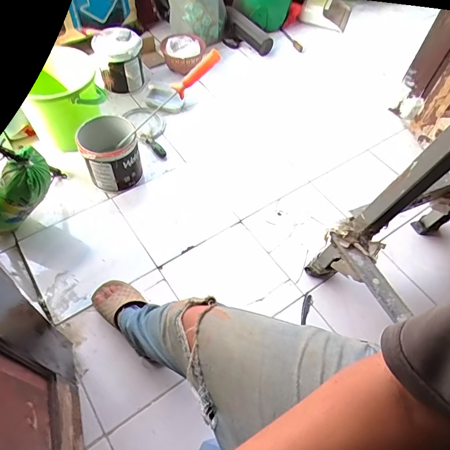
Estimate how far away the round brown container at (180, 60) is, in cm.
168.5
